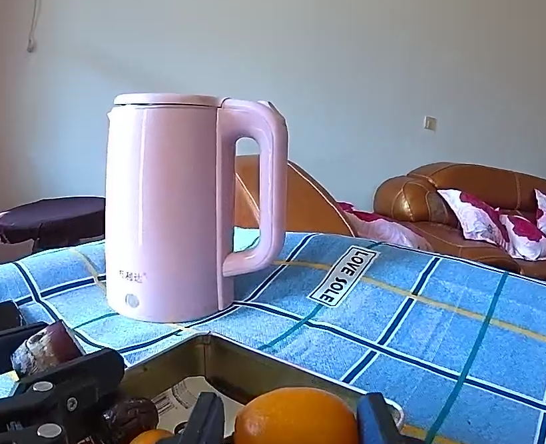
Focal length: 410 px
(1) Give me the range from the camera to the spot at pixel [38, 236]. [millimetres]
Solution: 1567 millimetres
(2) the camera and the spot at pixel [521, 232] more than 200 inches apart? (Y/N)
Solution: N
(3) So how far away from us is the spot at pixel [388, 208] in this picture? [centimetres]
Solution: 242 centimetres
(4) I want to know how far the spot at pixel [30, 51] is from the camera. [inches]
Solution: 73 inches
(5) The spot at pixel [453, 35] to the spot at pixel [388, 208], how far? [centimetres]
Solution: 144 centimetres
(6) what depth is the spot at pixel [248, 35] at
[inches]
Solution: 87 inches
